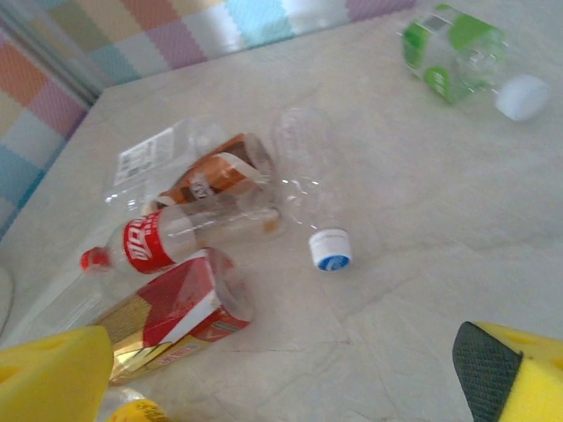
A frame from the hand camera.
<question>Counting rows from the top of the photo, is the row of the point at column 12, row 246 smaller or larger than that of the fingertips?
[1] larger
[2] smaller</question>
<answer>2</answer>
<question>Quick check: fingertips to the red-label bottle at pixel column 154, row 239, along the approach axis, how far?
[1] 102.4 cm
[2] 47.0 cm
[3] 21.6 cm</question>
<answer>3</answer>
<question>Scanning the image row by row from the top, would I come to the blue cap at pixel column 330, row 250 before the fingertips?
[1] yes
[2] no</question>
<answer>1</answer>
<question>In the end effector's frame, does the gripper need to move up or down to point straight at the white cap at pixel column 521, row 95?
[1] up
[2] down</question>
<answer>1</answer>
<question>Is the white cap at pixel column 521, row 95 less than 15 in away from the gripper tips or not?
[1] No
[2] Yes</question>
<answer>2</answer>
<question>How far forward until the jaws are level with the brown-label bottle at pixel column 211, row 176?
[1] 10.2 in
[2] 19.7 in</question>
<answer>1</answer>
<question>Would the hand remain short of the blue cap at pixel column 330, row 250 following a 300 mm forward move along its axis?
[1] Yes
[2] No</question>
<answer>2</answer>
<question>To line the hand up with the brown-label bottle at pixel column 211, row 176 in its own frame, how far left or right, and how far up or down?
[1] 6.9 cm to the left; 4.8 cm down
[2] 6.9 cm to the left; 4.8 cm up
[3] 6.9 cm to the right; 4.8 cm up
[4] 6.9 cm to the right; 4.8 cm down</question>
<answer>1</answer>
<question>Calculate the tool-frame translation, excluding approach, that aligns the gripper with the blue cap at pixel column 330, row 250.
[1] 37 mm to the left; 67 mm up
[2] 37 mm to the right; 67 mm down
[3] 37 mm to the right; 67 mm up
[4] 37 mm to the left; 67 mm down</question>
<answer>2</answer>
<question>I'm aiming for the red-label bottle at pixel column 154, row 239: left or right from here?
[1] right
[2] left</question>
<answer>2</answer>
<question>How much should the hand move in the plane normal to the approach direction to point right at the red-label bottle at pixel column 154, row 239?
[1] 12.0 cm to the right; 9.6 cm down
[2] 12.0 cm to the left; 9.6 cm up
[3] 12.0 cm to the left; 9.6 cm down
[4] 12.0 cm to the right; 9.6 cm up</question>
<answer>3</answer>
